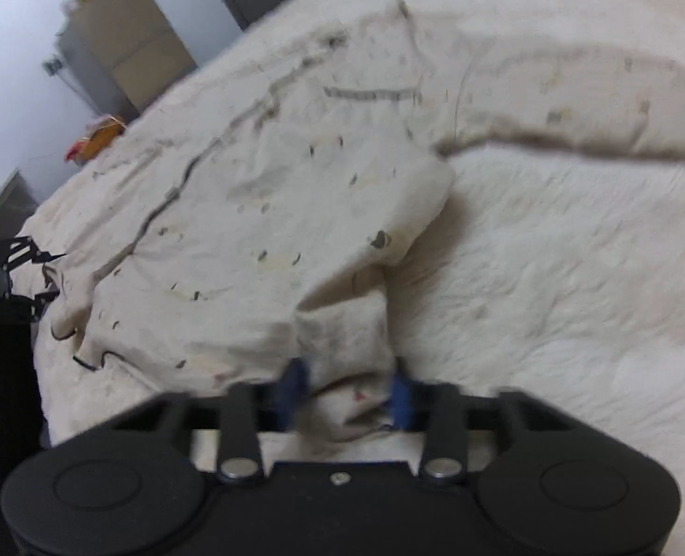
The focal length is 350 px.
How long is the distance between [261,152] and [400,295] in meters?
0.197

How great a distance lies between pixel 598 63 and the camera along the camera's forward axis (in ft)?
0.697

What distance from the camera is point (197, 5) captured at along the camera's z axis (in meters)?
1.500

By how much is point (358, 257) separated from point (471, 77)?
223mm

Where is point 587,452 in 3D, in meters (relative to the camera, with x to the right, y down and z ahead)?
(0.049, 0.034, 0.049)

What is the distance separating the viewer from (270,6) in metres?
1.863

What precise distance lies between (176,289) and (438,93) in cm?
25.0

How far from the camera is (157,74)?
3.692ft

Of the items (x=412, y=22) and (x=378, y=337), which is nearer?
(x=378, y=337)

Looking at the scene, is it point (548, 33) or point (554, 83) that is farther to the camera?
point (548, 33)

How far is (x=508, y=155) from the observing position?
174 millimetres

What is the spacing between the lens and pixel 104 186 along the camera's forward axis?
536 millimetres

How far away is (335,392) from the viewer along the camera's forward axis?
11.9cm

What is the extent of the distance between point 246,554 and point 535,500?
4.5 centimetres

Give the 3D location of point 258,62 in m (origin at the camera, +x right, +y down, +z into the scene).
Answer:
(-0.162, -0.417, 0.561)

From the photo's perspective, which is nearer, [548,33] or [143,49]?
[548,33]

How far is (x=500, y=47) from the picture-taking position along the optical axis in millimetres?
283
